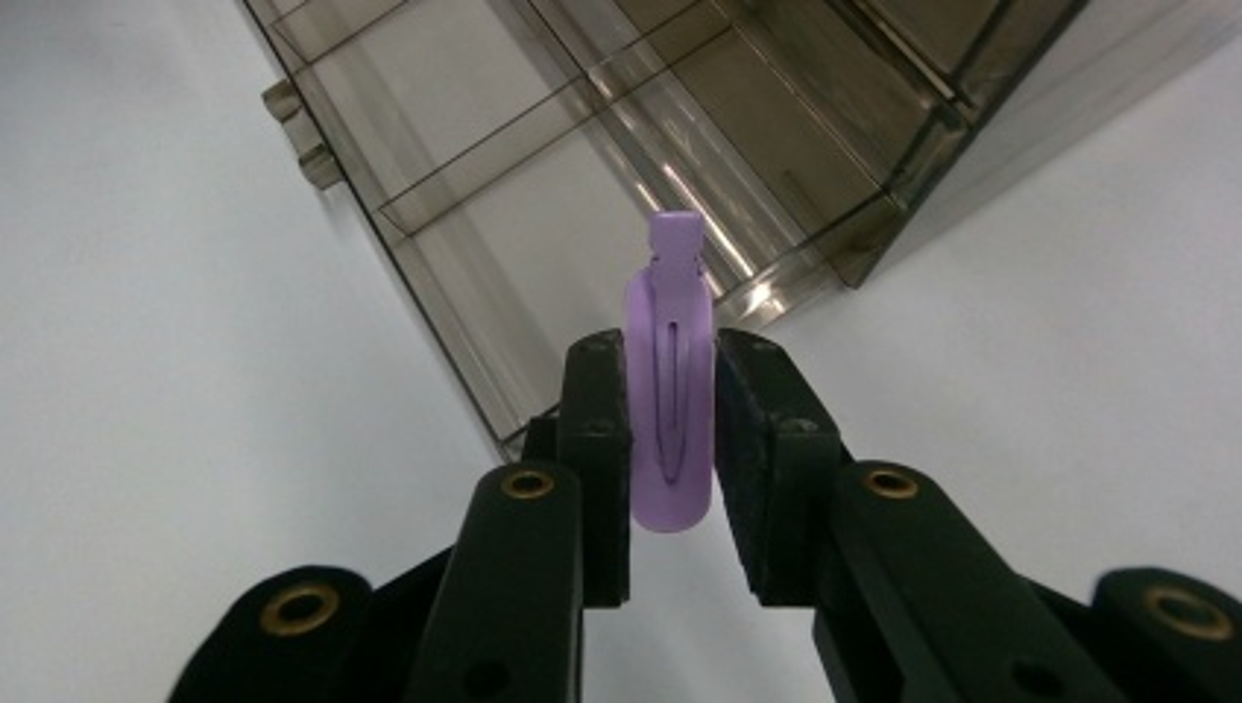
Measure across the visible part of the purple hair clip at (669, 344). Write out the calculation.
True span ≈ 4.8 cm
Edges: (669, 212), (669, 531)
Apparent span = 531 − 212 = 319 px
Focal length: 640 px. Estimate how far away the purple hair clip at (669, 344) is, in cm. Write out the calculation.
Depth = focal length × true span ÷ apparent span = 640 × 4.8 ÷ 319 = 9.6 cm
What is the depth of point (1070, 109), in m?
0.12
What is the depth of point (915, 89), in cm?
10.5
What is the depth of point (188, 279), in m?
0.18
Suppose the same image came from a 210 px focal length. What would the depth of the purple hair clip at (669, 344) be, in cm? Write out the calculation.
Depth = focal length × true span ÷ apparent span = 210 × 4.8 ÷ 319 = 3.2 cm
